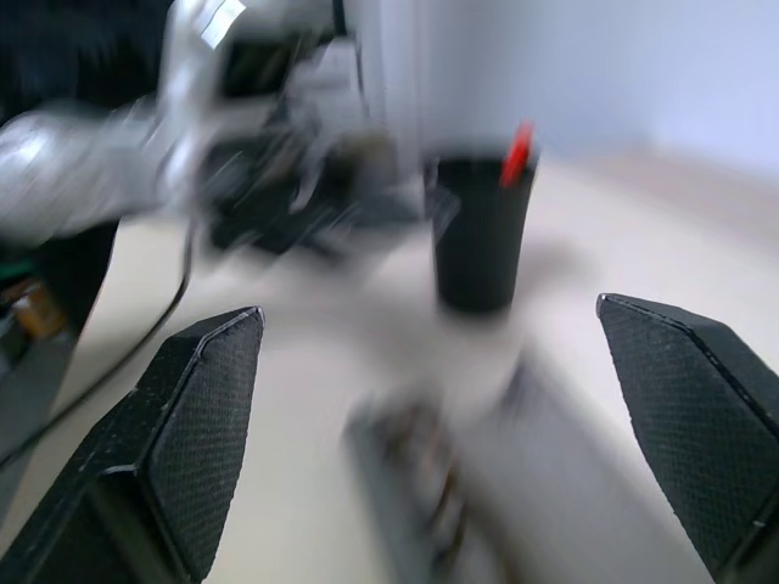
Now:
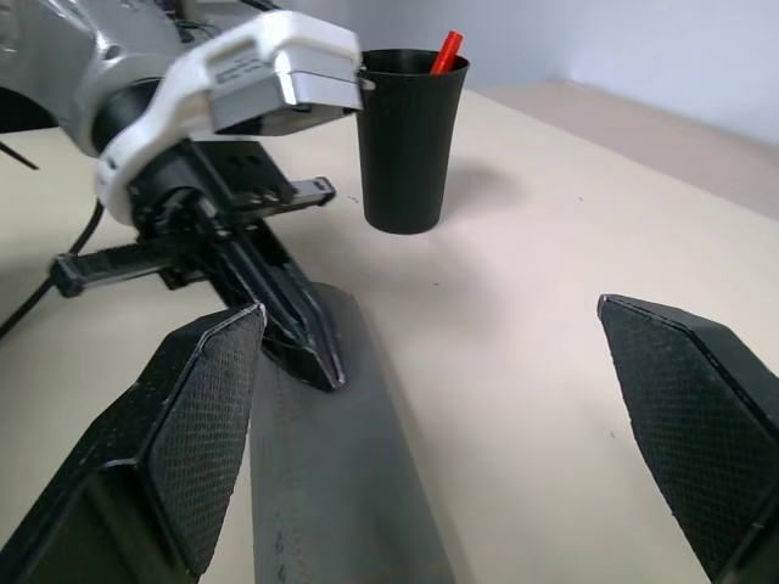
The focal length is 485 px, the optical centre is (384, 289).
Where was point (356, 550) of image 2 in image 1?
out of view
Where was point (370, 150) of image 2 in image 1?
[442, 242]
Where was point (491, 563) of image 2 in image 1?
out of view
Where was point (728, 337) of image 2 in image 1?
on the gripper
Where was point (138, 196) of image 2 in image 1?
moved
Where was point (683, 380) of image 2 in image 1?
on the gripper
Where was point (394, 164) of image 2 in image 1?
[465, 257]
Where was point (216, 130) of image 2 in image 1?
moved
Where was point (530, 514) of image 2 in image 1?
out of view
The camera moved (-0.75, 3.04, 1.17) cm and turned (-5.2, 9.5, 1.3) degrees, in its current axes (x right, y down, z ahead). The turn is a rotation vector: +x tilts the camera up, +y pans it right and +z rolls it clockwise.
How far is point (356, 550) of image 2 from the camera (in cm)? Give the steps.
Same point in image 1: out of view, so can't triangulate
Depth by eye ≈ 14.1 cm
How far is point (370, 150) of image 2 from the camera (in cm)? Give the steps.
Same point in image 1: (442, 242)
Lens distortion: small
Without the rotation = (442, 242) rotated by (5.2, -9.5, -1.3) degrees = (360, 197)
Parallax in y = 197 - 150 = 47 px
Pixels from centre = 197 - 289 = -92 px
Depth = (focal length · move down - pixels from centre · move ahead) / parallax = (485 · 3.04 - (-92) · 1.17) / 47 = (1474.4 - (-107.64)) / 47 = 1582.04 / 47 = 33.7 cm
